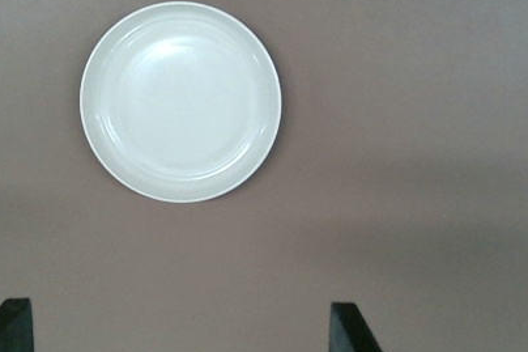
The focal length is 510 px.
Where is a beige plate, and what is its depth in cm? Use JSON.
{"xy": [179, 102], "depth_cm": 51.7}
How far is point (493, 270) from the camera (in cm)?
53.3
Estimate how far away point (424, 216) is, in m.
0.528
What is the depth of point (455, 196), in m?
0.523
